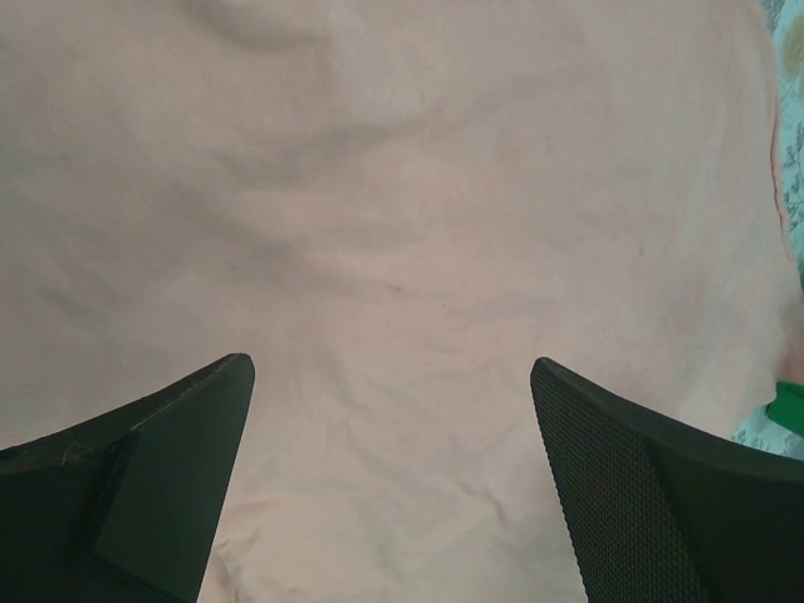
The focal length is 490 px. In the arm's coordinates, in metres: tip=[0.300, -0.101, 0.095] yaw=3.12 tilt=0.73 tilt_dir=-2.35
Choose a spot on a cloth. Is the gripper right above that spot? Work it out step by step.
Cloth: pixel (397, 200)
Going straight down, the gripper lands at: (294, 290)
Gap right in the picture ≈ 0.051 m
Gap up in the picture ≈ 0.035 m
Picture right, in the arm's axes = (cos(yaw), sin(yaw)) = (cos(3.12), sin(3.12)) = (-1.000, 0.022)
Picture up, in the arm's axes = (-sin(yaw), cos(yaw)) = (-0.022, -1.000)
Move = gap right × picture right + gap up × picture up = 0.051 × (-1.000, 0.022) + 0.035 × (-0.022, -1.000) = (-0.052, -0.034) m
New position = tip + move = (0.300, -0.101) + (-0.052, -0.034) = (0.248, -0.135) m
Distance to move = √((-0.052)² + (-0.034)²) = 0.062 m
Lined up (within 0.02 m)? 0.062 ≥ 0.02, so no
